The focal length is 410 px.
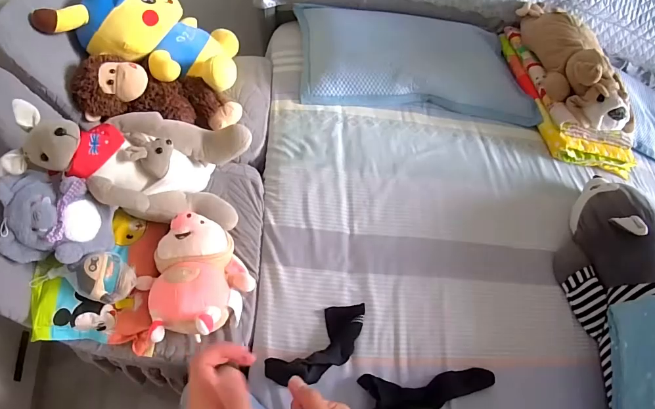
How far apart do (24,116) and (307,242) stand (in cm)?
55.0

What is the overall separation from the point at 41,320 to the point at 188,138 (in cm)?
40.2

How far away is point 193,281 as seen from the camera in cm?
57.8

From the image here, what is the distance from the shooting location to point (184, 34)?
0.885 metres

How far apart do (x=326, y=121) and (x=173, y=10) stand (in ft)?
1.520

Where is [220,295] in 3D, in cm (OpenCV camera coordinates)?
(-16.3, 13.8, 59.1)

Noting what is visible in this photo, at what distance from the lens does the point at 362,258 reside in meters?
0.762

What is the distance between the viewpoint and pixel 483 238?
824mm

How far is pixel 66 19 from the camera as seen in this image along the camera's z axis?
67.9 centimetres

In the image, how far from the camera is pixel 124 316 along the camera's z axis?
1.965 feet

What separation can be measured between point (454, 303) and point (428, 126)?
1.553ft

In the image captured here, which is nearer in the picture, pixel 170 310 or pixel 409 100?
pixel 170 310

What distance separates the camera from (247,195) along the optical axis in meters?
0.802

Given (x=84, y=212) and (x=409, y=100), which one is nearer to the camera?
(x=84, y=212)

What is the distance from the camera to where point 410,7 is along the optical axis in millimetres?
1174

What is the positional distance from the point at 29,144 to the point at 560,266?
1.027 metres

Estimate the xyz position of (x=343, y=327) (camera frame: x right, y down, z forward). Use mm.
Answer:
(30, 206, 668)

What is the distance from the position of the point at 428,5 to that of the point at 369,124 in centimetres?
55.5

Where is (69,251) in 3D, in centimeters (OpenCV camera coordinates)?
(-39.6, 5.8, 53.4)

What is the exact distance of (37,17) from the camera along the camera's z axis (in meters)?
0.636
